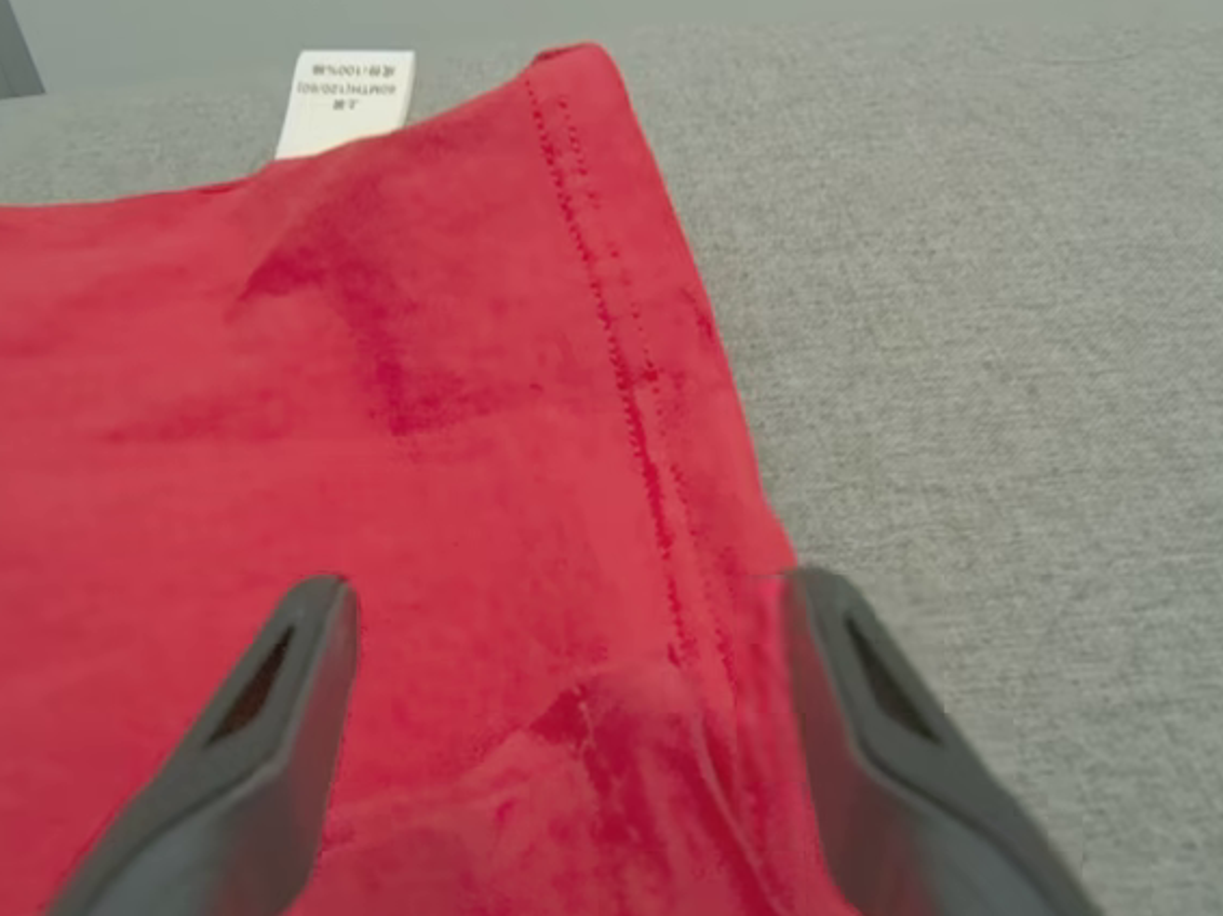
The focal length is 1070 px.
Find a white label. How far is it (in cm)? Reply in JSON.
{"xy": [351, 87], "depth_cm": 23.8}
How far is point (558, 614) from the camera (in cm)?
14.6
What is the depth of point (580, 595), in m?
0.147
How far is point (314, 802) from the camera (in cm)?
9.0
